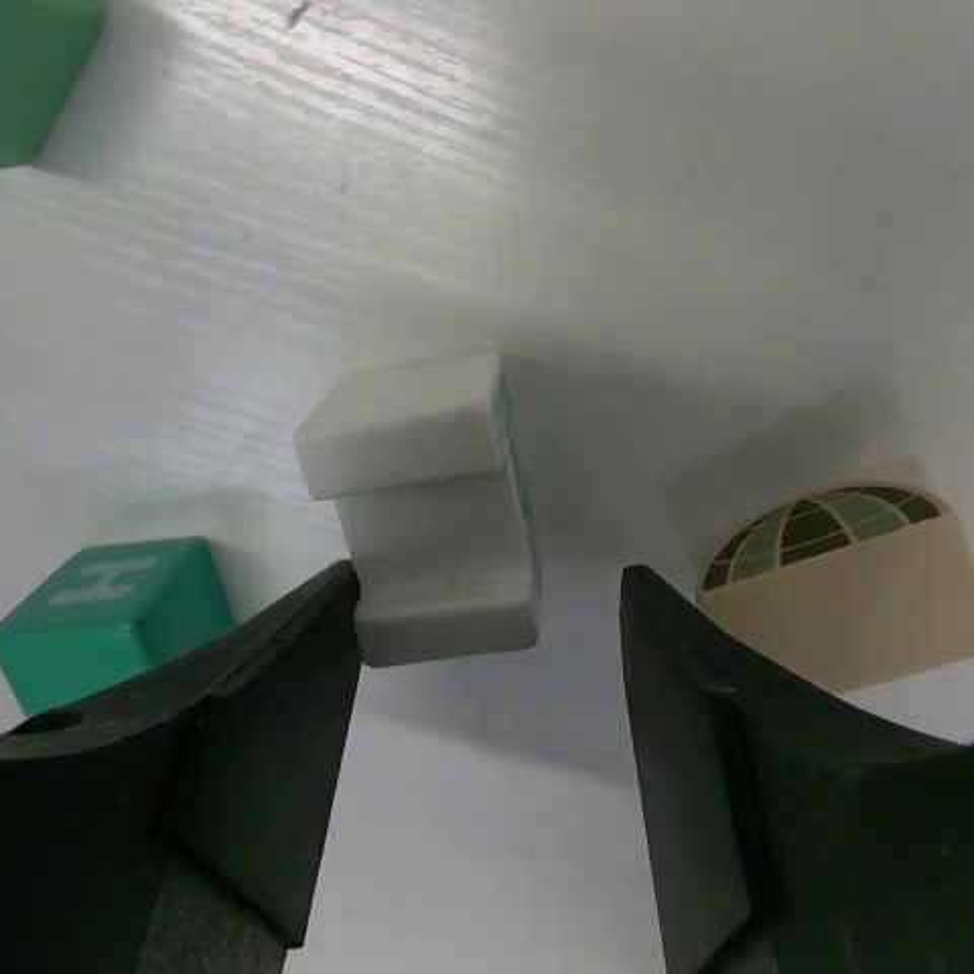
1. Once the image is turned upside down by a half-turn rotation, is the white notched block seen at column 406, row 445 on the left or right of the small green cube seen at column 122, row 609?
1. left
2. right
1
2. If a cloth is pulled across the picture starting from the left edge, which gets covered first: the small green cube seen at column 122, row 609 or the white notched block seen at column 406, row 445?
1. the small green cube
2. the white notched block
1
